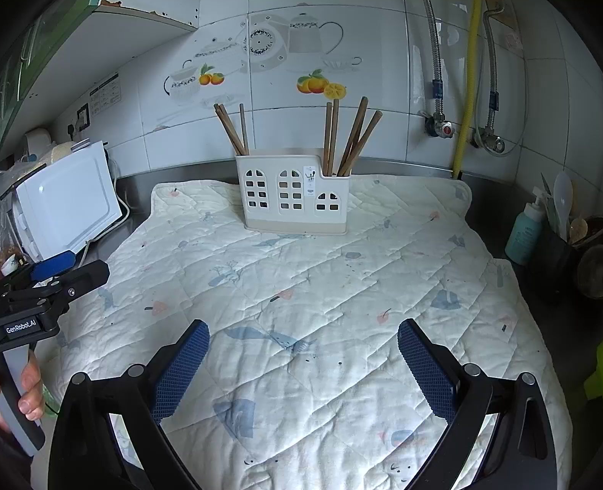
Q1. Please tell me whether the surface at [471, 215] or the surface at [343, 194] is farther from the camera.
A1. The surface at [471, 215]

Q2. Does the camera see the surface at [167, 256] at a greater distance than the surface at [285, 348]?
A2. Yes

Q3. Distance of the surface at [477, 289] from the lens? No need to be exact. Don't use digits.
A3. Twenty-seven centimetres

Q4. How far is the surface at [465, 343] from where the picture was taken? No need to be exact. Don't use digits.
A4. Twenty centimetres

